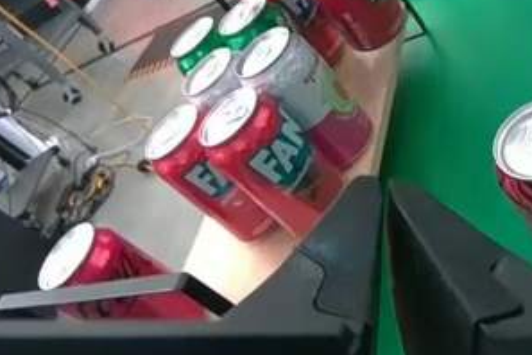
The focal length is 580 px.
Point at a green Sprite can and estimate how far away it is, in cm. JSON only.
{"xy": [199, 40], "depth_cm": 56.2}
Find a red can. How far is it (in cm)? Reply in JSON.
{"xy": [262, 151], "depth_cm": 40.2}
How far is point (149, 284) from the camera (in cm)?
31.9
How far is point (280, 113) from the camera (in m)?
0.421
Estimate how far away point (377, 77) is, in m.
0.566
